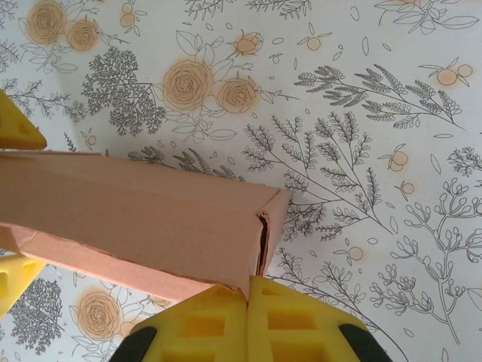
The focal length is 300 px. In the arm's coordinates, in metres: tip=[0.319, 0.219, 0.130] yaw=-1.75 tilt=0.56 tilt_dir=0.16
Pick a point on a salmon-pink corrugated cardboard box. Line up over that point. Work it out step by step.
Salmon-pink corrugated cardboard box: pixel (171, 249)
Where the gripper would land: (278, 244)
Error right in the picture ≈ -0.027 m
Error up in the picture ≈ 0.013 m
Picture right, in the arm's axes = (cos(yaw), sin(yaw)) = (cos(-1.75), sin(-1.75)) = (-0.178, -0.984)
Picture up, in the arm's axes = (-sin(yaw), cos(yaw)) = (0.984, -0.178)
Move = error right * picture right + error up * picture up = -0.027 * (-0.178, -0.984) + 0.013 * (0.984, -0.178) = (0.018, 0.024) m
Goal = tip + move = (0.319, 0.219) + (0.018, 0.024) = (0.337, 0.243) m
Distance to move = sqrt(0.018^2 + 0.024^2) = 0.030 m
Already lined up (within 0.02 m)? 0.030 >= 0.02, so no
